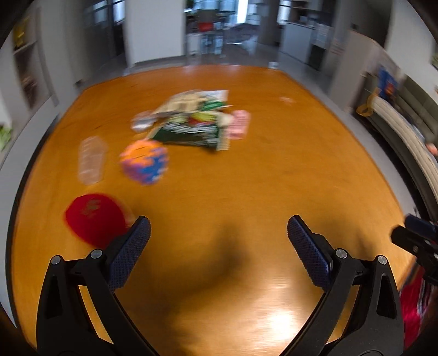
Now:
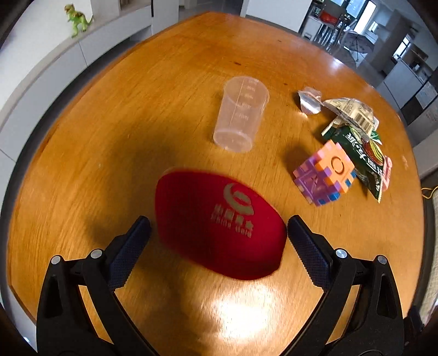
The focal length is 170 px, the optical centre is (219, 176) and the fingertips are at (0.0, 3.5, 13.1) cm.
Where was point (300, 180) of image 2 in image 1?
[132, 176]
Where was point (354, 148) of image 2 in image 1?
[167, 131]
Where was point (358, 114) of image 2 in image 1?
[178, 104]
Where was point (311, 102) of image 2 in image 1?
[142, 122]
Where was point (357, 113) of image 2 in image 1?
[177, 104]
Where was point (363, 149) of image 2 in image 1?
[188, 124]
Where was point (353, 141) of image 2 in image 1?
[170, 127]
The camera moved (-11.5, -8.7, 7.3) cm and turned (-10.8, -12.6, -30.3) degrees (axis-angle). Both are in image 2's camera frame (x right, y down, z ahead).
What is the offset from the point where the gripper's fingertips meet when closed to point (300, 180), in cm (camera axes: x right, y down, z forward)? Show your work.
In image 1: (132, 176)
Lens distortion: too large to triangulate
Depth ~ 13.7 cm
Right of the camera ~ 7.1 cm
Down from the camera ~ 0.3 cm
From the fingertips = (right, down, depth) - fingertips = (7.1, 0.3, 13.7) - (0.0, 3.5, 13.1) = (7.1, -3.2, 0.6) cm
Between the fingers? no
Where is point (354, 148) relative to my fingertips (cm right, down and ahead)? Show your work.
In image 1: (167, 131)
Lens distortion: too large to triangulate
Depth ~ 14.3 cm
Right of the camera ~ 15.0 cm
Down from the camera ~ -3.2 cm
From the fingertips = (right, down, depth) - fingertips = (15.0, -3.2, 14.3) - (0.0, 3.5, 13.1) = (15.0, -6.7, 1.2) cm
Between the fingers? no
